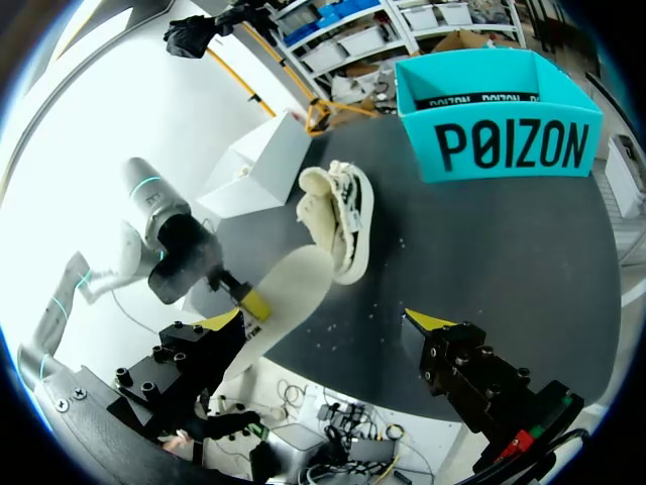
How far does the spot at 219,396 sit from the spot at 498,325 in inches? Tell me briefly. -> Best guess: 79.1 in.
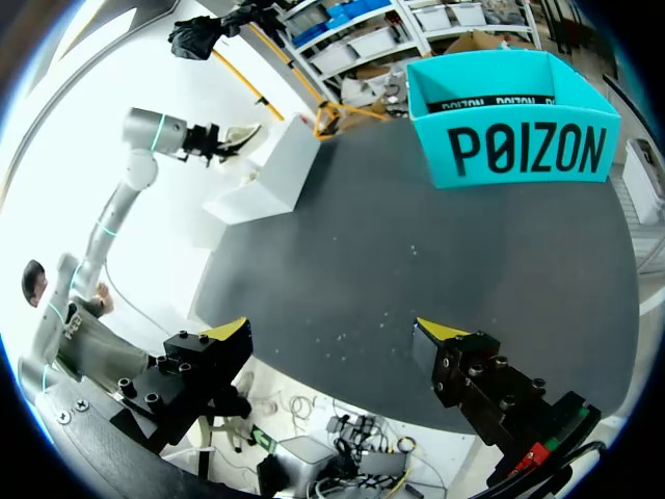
How far does the spot at 307,273 sit from the spot at 200,99 in inches? Tell me briefly. -> Best guess: 75.8 in.
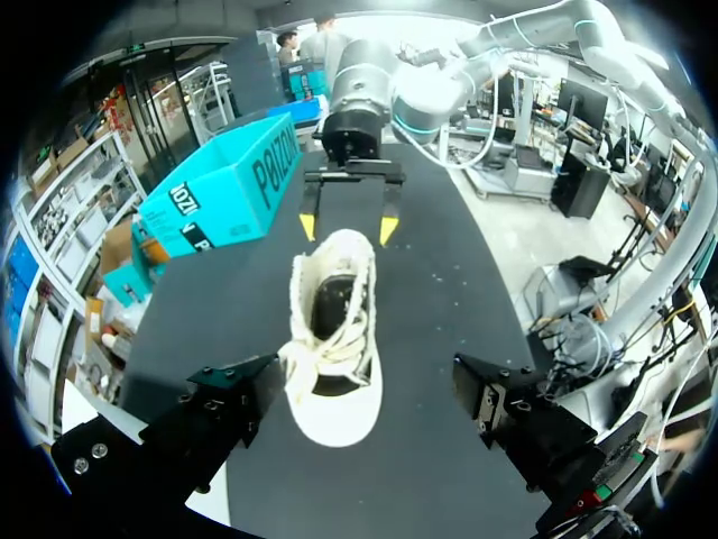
How far does the spot at 552,217 sit from the spot at 565,295 in inches? Tell me briefly. -> Best guess: 50.9 in.
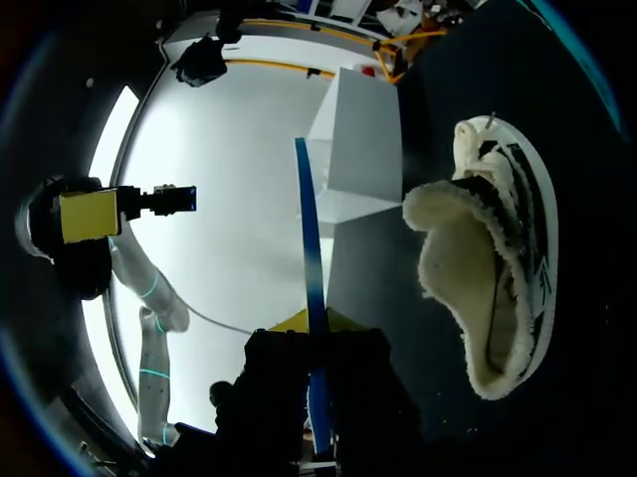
How far does the spot at 185,120 sit from the spot at 210,171 in inches? Tell me briefly. -> Best guess: 23.7 in.
